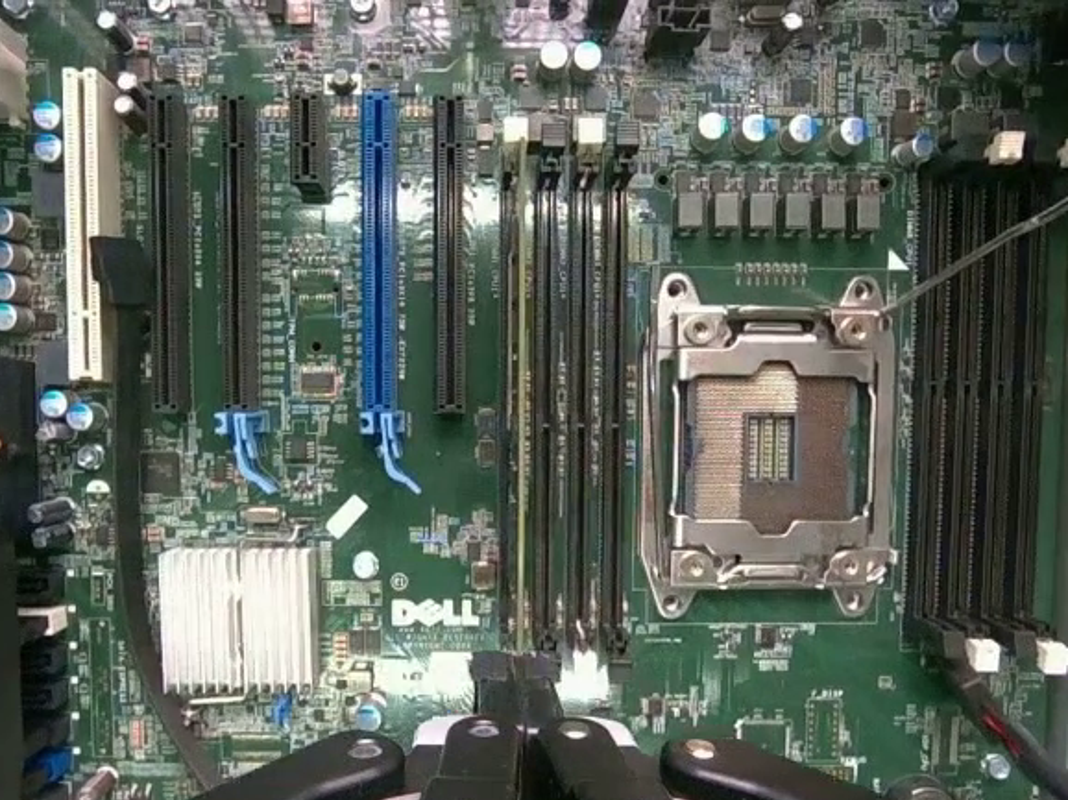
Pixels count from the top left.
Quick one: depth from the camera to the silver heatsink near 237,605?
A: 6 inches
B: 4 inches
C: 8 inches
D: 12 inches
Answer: C: 8 inches
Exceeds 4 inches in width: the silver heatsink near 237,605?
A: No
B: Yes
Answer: A: No
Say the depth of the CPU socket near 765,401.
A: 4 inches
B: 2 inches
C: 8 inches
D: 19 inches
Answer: C: 8 inches
